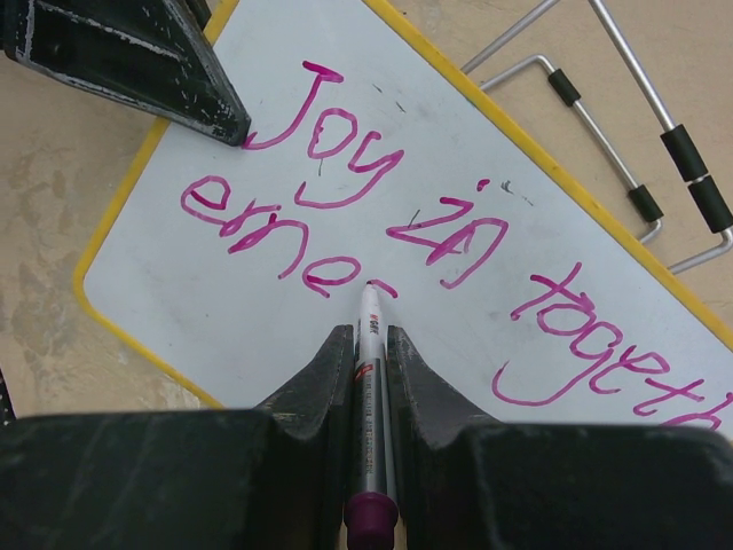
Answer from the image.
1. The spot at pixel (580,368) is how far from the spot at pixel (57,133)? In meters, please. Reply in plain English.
They're about 0.344 meters apart.
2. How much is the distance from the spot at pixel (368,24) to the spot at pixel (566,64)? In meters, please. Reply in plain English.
~0.225 meters
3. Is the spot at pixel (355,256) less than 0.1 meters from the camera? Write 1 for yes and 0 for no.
0
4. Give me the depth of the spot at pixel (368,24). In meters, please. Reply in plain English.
0.161 meters from the camera.
